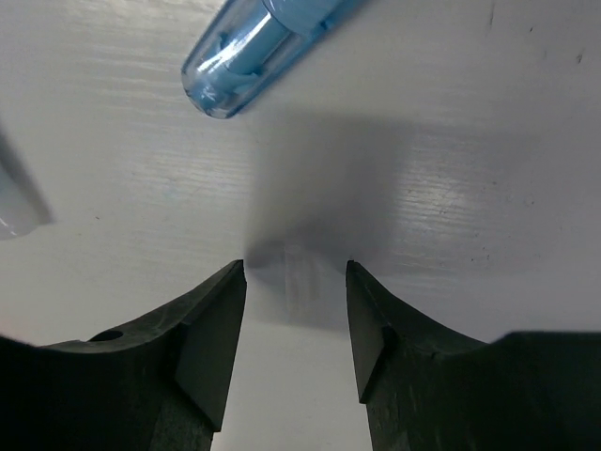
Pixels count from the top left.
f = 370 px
Guess how far the blue marker at (246, 42) is from the lens.
a. 6 cm
b. 10 cm
c. 3 cm
d. 17 cm
Answer: b
Find how much deeper the point at (485, 160) is than the point at (540, 419) in this image.
a. 9 cm
b. 16 cm
Answer: a
Is the point at (70, 167) less than 7.3 cm away from where the picture was taken?
a. Yes
b. No
Answer: b
